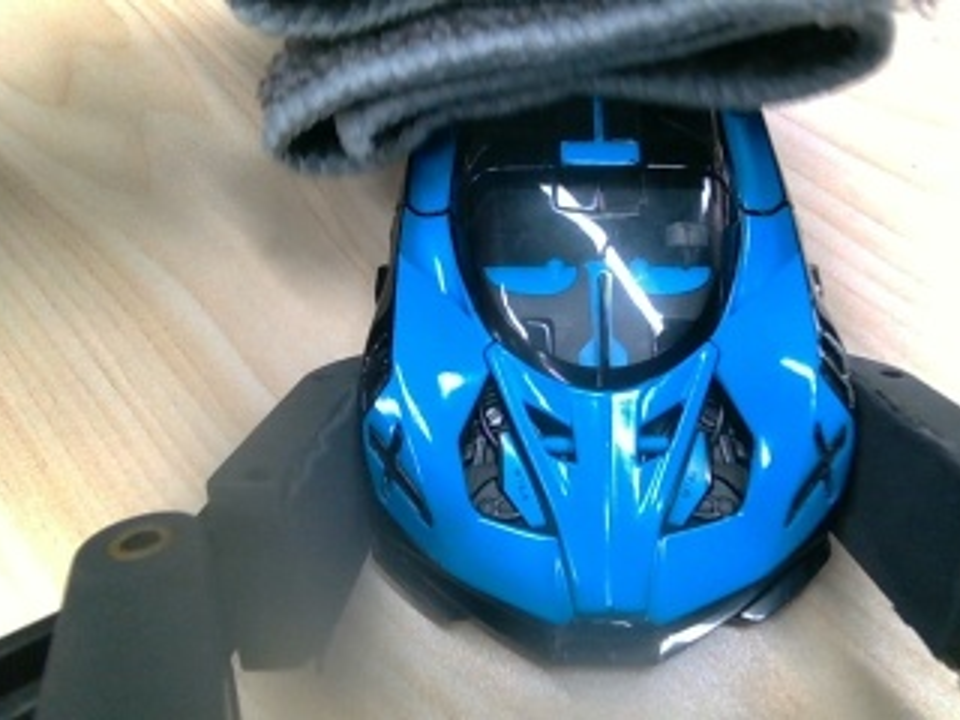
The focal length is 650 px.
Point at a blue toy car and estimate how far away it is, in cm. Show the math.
Position in the image: (607, 394)
Edge pixels: (364, 381), (847, 381)
Apparent size = 847 − 364 = 483 px
Real size ≈ 5.8 cm
Distance = focal length × real size ÷ apparent size = 650 × 5.8 ÷ 483 = 7.8 cm
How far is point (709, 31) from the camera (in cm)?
8.8
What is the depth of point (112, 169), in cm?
14.3
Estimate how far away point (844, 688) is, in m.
0.09
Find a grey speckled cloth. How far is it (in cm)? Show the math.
Position in the image: (391, 67)
Edge pixels: (262, 87), (838, 87)
Apparent size = 838 − 262 = 576 px
Real size ≈ 8.6 cm
Distance = focal length × real size ÷ apparent size = 650 × 8.6 ÷ 576 = 9.7 cm
